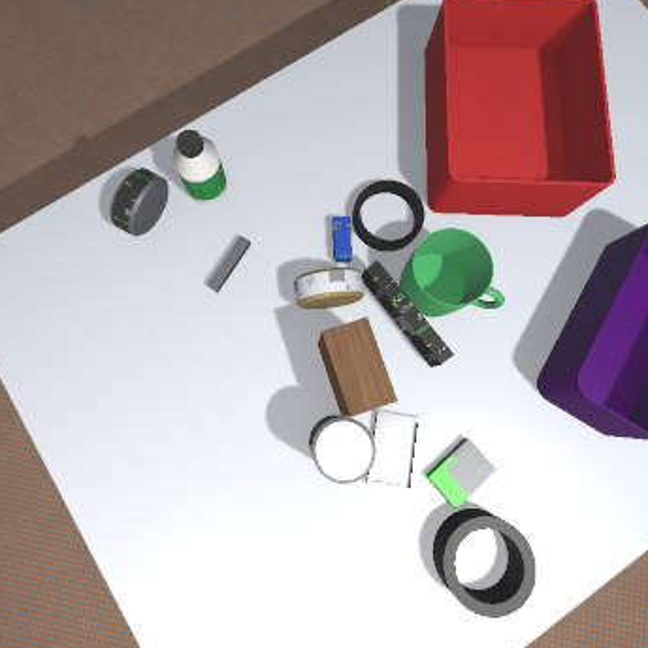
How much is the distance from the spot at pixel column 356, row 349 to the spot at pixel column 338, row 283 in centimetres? 9.3 cm
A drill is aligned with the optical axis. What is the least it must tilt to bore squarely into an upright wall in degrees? 81°
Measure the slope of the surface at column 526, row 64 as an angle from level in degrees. 0°
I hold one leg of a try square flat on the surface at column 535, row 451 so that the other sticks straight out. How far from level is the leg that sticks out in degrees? 90°
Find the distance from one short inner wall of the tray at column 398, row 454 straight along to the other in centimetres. 7.7 cm
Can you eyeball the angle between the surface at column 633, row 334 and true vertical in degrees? 90°
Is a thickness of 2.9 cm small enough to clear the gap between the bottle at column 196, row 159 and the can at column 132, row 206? Nope
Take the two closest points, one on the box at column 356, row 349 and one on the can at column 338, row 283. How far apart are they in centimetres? 3.4 cm
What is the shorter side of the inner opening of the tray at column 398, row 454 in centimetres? 4.6 cm
